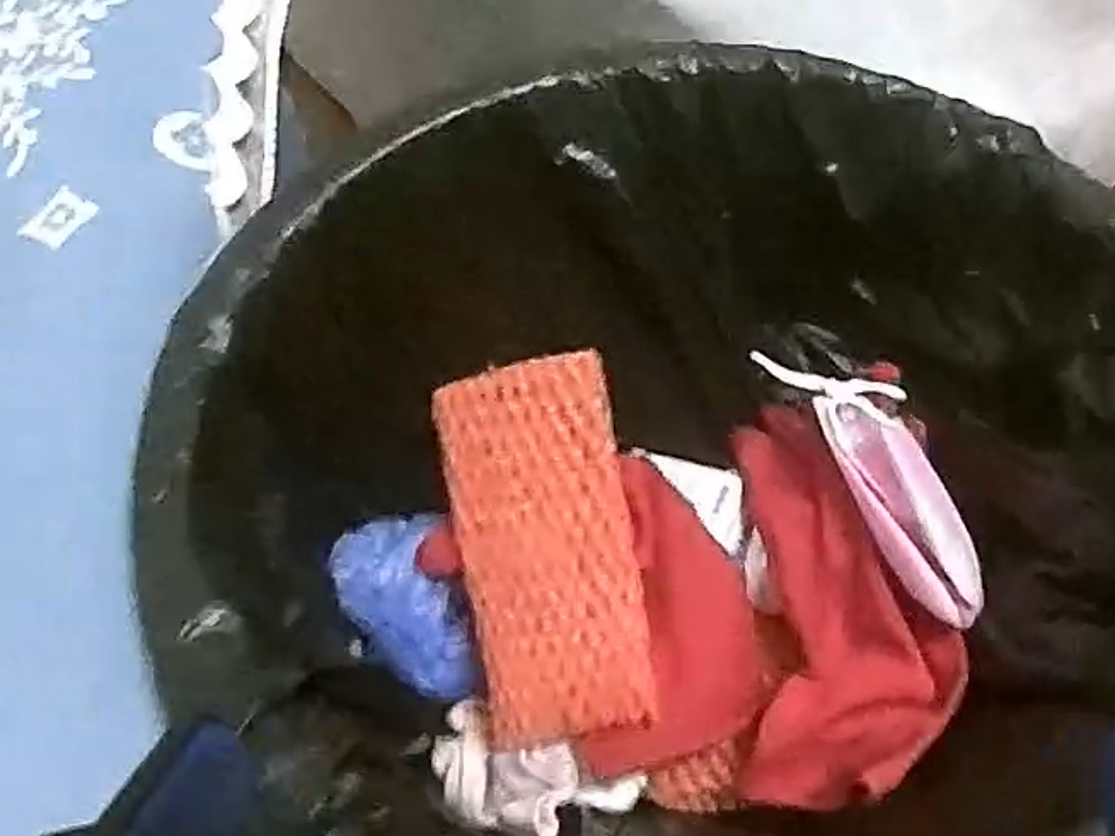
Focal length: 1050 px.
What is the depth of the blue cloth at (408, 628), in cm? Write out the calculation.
Actual size: about 7.1 cm
Opposite edges: (375, 519), (430, 698)
Apparent size = sqrt((430 - 375)^2 + (698 - 519)^2) = 187 px
Depth = focal length * actual size / apparent size = 1050 * 7.1 / 187 = 39.9 cm
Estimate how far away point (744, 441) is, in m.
0.40
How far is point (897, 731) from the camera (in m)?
0.34
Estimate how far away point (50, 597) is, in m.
0.27
